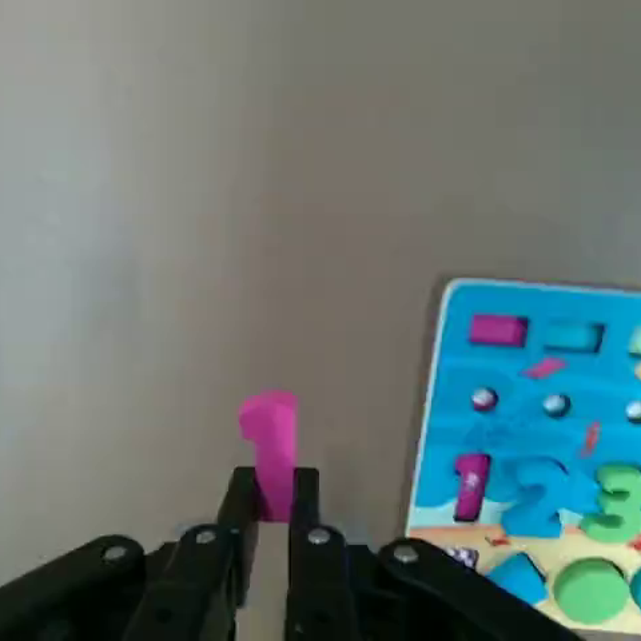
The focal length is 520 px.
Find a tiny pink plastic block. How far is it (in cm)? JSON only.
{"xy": [492, 327], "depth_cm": 22.4}
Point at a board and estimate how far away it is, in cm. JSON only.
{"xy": [572, 474], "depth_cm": 24.0}
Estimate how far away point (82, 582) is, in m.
0.09
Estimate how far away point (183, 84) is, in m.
0.20
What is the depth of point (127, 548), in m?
0.11
